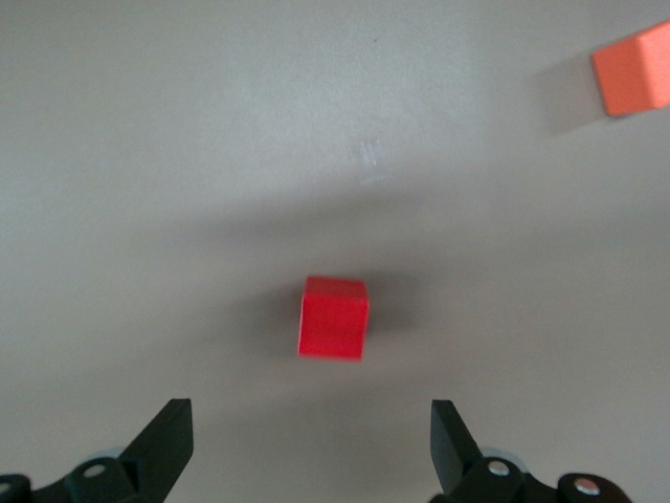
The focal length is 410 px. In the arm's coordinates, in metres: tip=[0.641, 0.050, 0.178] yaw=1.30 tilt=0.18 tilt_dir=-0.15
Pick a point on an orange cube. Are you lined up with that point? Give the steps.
Orange cube: pixel (631, 67)
Where the gripper would land: (319, 290)
Gap right in the picture ~ 0.216 m
Gap up in the picture ~ 0.151 m
Picture right, in the arm's axes = (cos(yaw), sin(yaw)) = (cos(1.30), sin(1.30)) = (0.267, 0.964)
Picture up, in the arm's axes = (-sin(yaw), cos(yaw)) = (-0.964, 0.267)
Move = gap right * picture right + gap up * picture up = 0.216 * (0.267, 0.964) + 0.151 * (-0.964, 0.267) = (-0.088, 0.249) m
New position = tip + move = (0.641, 0.050) + (-0.088, 0.249) = (0.553, 0.299) m
Distance to move = sqrt((-0.088)**2 + 0.249**2) = 0.264 m
Lined up (within 0.02 m)? 0.264 >= 0.02, so no
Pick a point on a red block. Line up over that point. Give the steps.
Red block: pixel (336, 304)
Where the gripper would land: (319, 290)
Gap right in the picture ~ 0.013 m
Gap up in the picture ~ -0.008 m
Picture right, in the arm's axes = (cos(yaw), sin(yaw)) = (cos(1.30), sin(1.30)) = (0.267, 0.964)
Picture up, in the arm's axes = (-sin(yaw), cos(yaw)) = (-0.964, 0.267)
Move = gap right * picture right + gap up * picture up = 0.013 * (0.267, 0.964) + (-0.008) * (-0.964, 0.267) = (0.011, 0.010) m
New position = tip + move = (0.641, 0.050) + (0.011, 0.010) = (0.652, 0.060) m
Distance to move = sqrt(0.011**2 + 0.010**2) = 0.015 m
Already lined up (within 0.02 m)? 0.015 < 0.02, so yes
